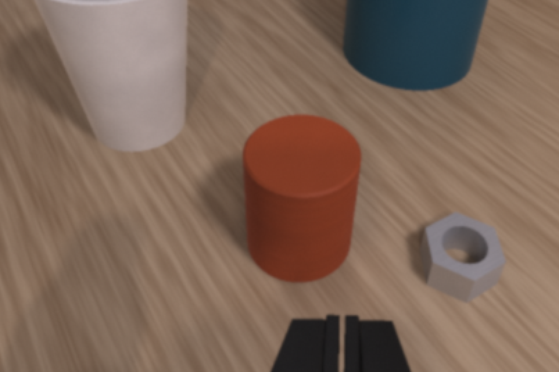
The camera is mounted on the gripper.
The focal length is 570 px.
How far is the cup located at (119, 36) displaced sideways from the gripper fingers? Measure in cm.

10.0 cm left

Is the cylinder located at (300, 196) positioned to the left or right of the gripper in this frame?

left

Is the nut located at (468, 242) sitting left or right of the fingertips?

right

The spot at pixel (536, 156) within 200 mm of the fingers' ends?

no

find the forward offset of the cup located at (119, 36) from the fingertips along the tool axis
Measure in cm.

approximately 17.1 cm

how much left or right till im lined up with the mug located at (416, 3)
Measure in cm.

4.0 cm right

